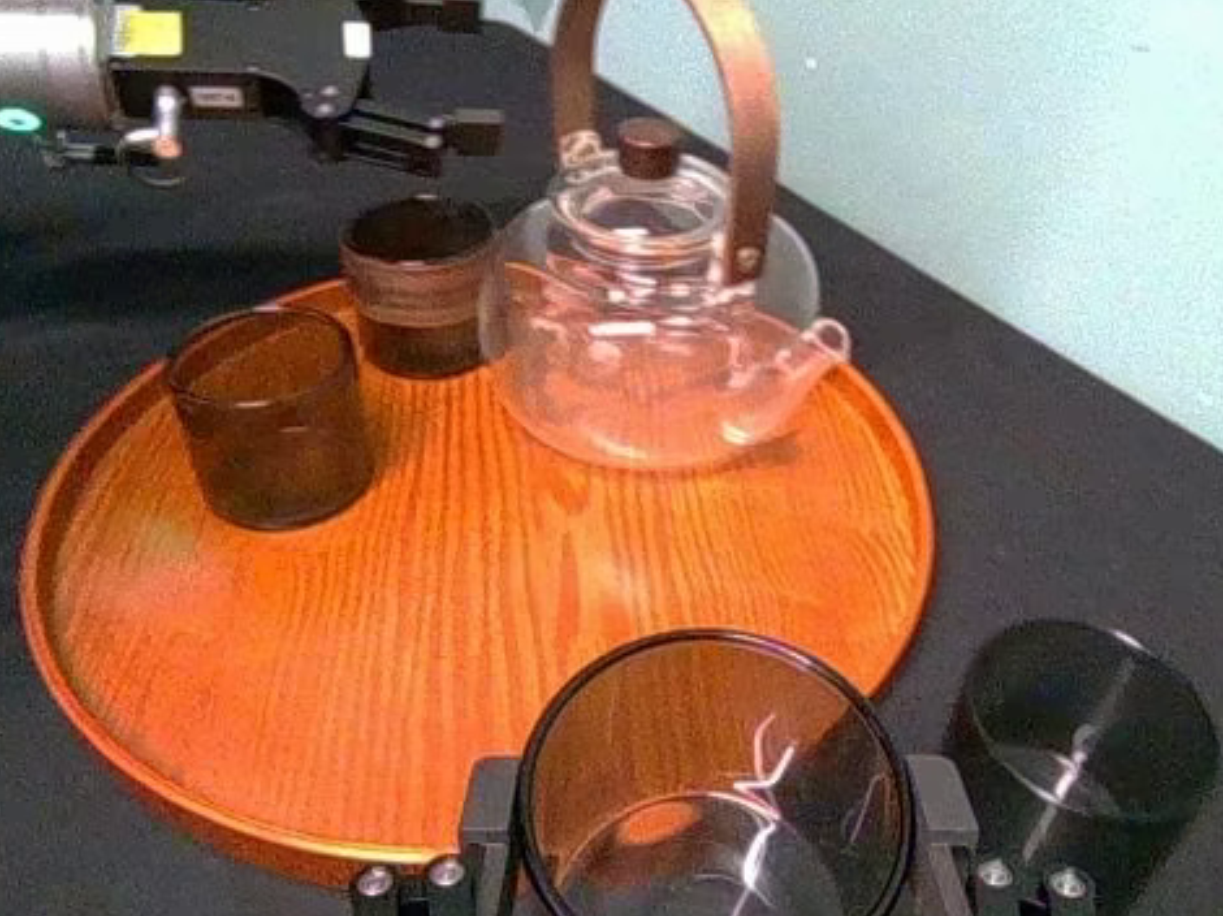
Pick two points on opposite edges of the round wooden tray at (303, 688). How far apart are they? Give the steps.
Physical size ≈ 28.9 cm
Edge pixels: (27, 624), (914, 624)
Size in the image = 914 − 27 = 887 px
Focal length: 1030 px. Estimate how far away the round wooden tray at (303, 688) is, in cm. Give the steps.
Depth = focal length × physical size ÷ size in the image = 1030 × 28.9 ÷ 887 = 33.6 cm
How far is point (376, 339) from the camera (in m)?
0.46
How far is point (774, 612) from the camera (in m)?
0.36
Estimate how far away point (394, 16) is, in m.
0.46
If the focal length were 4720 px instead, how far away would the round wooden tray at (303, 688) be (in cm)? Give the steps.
Depth = focal length × physical size ÷ size in the image = 4720 × 28.9 ÷ 887 = 153.8 cm
